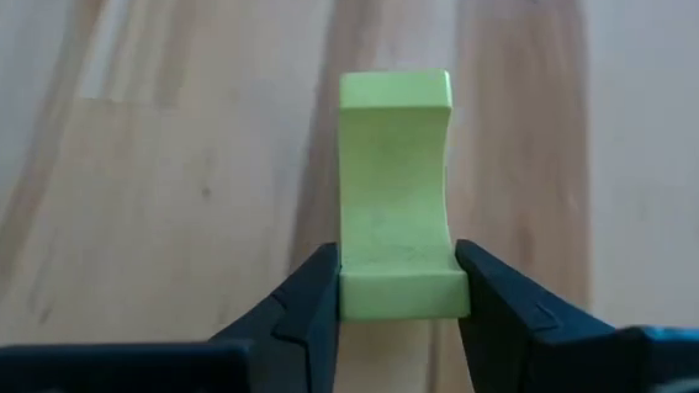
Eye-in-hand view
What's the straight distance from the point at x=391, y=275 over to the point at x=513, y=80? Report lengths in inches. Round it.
3 in
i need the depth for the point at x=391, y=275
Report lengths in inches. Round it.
4 in
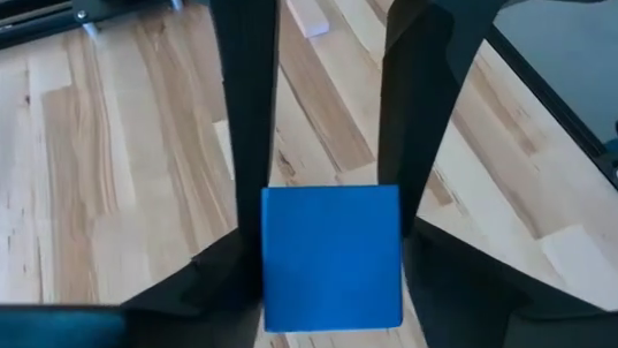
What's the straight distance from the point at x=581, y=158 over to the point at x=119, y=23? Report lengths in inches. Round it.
21 in
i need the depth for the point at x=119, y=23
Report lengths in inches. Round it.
18 in
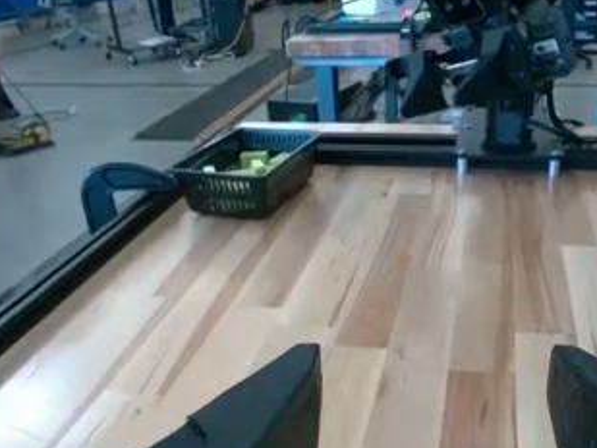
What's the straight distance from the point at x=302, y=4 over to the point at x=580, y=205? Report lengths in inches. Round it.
188 in
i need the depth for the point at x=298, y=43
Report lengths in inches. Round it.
70 in
